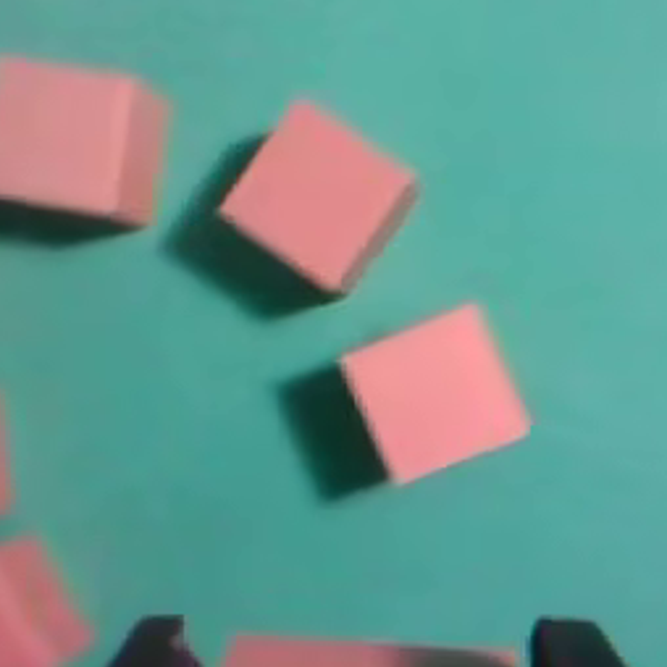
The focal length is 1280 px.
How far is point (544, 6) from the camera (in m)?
0.29
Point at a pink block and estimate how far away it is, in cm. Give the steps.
Position in the image: (319, 198)
Endpoints: (259, 154), (385, 244)
Size in the image = sqrt((385 - 259)^2 + (244 - 154)^2) = 155 px
True size: about 3.3 cm
Distance from the camera = focal length * true size / size in the image = 1280 * 3.3 / 155 = 27.3 cm
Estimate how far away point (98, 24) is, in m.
0.30
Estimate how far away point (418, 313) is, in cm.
29.4
